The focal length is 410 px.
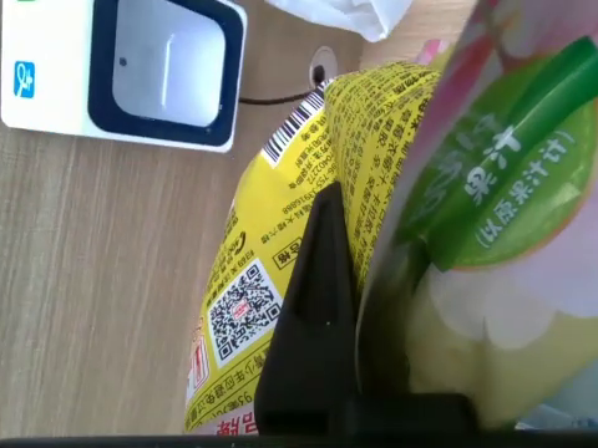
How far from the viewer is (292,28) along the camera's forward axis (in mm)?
365

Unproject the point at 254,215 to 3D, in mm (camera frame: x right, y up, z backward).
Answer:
(-14, 3, -132)

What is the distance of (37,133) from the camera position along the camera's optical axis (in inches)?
9.89

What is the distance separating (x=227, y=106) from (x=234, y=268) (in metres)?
0.190

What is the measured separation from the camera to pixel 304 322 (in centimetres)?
8.0

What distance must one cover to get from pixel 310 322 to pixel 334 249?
19 mm

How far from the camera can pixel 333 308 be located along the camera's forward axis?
82mm

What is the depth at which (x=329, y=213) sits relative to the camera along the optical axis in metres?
0.102

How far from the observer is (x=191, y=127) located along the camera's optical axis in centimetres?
29.2

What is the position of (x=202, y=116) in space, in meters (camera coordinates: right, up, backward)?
(-0.067, 0.076, -0.291)

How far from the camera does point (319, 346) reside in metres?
0.075

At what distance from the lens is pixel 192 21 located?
0.275 metres

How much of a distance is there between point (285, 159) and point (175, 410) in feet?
1.088
